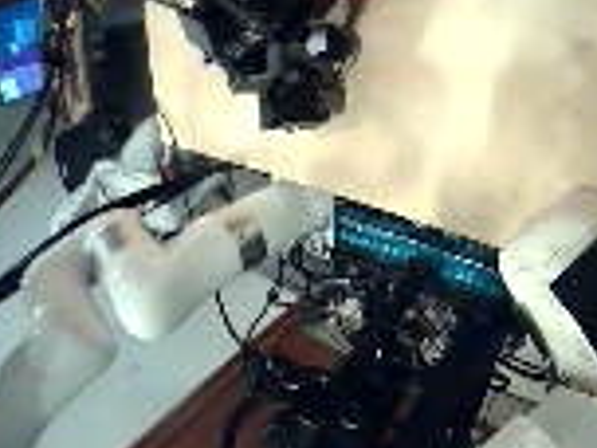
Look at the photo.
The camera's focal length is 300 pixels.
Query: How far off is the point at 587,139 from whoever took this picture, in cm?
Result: 15.8 cm
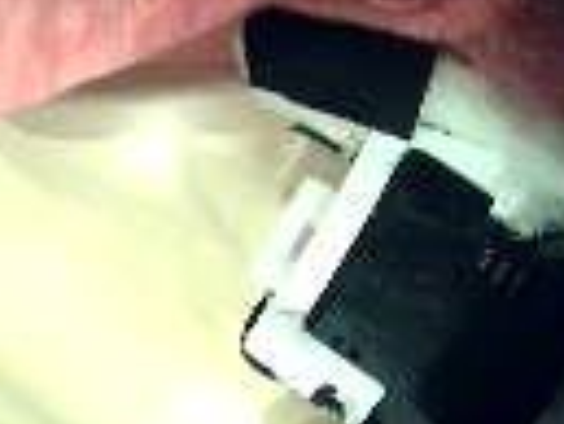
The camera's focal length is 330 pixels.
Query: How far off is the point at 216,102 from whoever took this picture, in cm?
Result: 6.2 cm
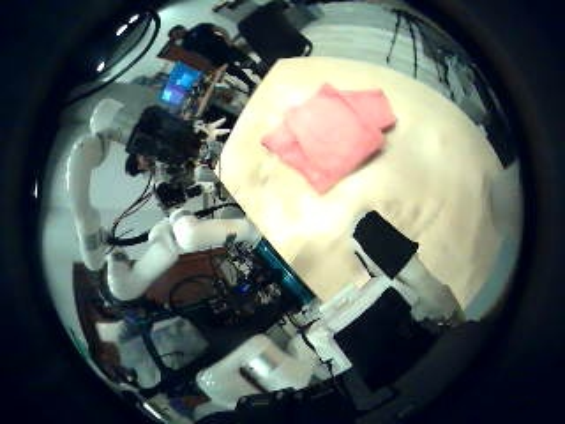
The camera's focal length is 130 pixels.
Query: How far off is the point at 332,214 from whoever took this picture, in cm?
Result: 35.1 cm
